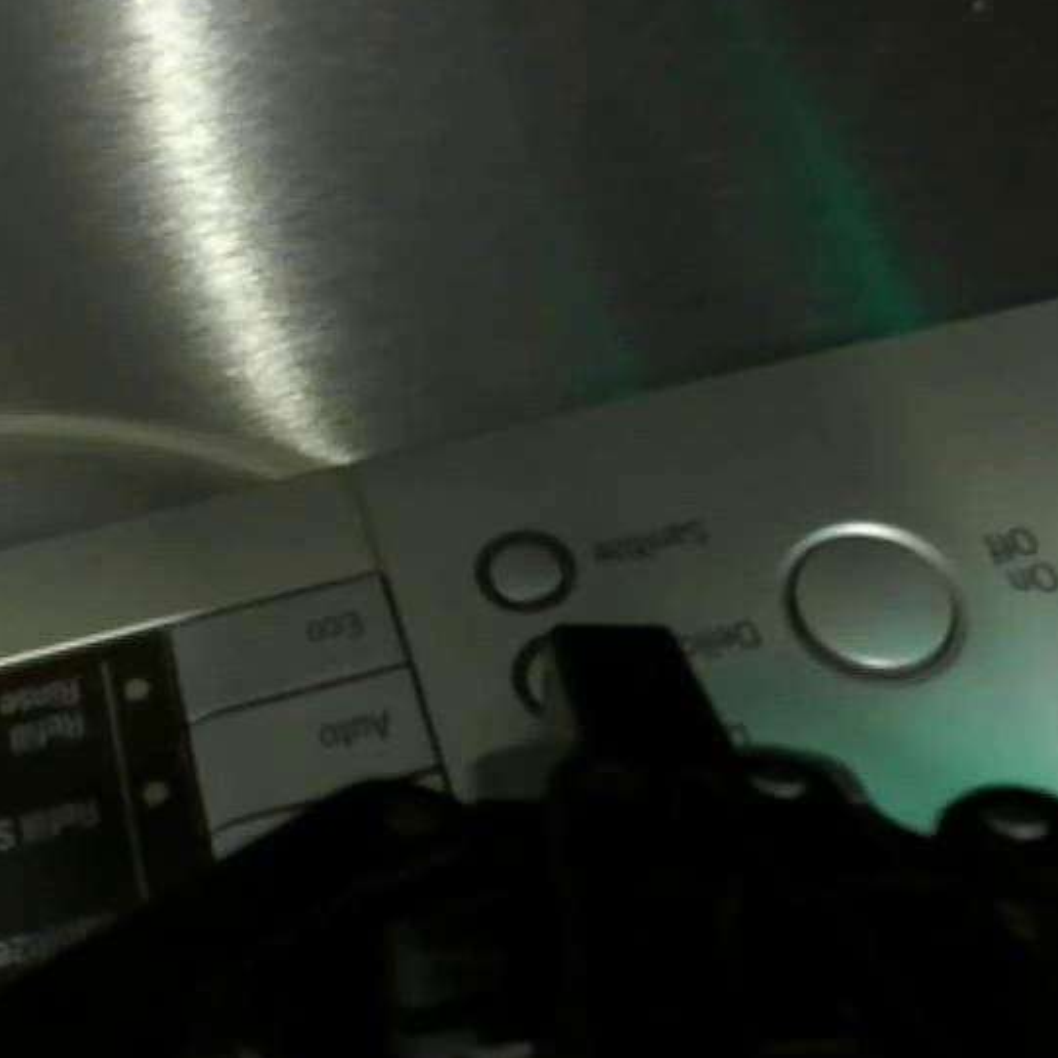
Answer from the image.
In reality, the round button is 1 inch wide.
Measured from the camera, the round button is 7 inches away.
